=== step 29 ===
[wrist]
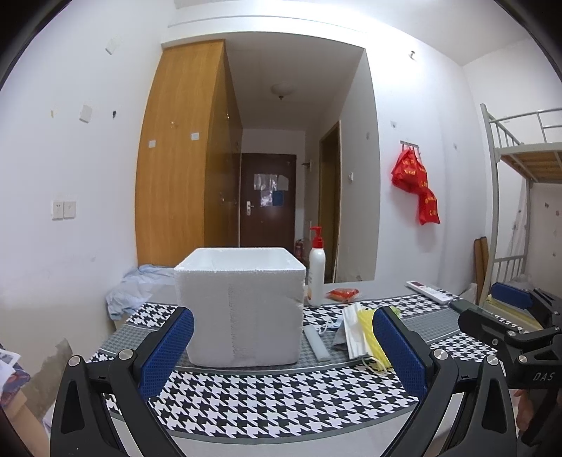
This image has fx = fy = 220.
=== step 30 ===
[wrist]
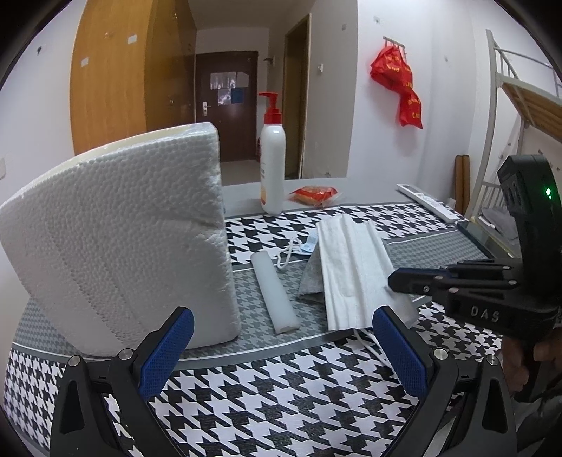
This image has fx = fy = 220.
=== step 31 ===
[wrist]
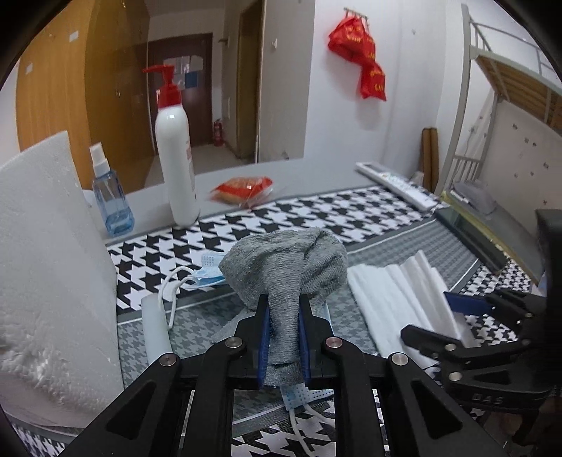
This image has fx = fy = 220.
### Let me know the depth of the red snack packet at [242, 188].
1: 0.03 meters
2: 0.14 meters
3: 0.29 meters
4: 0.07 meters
3

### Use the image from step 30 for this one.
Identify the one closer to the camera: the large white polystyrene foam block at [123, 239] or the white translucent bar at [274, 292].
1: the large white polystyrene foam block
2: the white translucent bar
1

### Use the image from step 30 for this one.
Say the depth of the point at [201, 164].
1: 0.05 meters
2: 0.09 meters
2

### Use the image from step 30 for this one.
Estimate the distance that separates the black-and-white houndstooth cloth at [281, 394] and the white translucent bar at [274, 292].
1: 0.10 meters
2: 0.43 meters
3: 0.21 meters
1

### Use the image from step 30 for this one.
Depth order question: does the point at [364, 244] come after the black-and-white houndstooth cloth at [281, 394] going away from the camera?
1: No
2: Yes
2

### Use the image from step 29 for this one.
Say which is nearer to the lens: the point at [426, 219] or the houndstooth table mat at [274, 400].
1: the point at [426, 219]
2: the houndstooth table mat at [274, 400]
2

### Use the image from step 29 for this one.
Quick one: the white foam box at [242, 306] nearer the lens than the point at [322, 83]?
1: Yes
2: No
1

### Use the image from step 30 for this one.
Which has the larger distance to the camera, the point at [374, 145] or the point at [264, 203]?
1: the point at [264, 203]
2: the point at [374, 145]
2

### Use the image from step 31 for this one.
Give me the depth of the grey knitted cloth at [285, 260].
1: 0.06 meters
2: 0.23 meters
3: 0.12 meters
3

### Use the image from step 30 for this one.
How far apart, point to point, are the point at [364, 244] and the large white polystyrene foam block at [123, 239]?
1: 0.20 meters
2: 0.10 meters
1

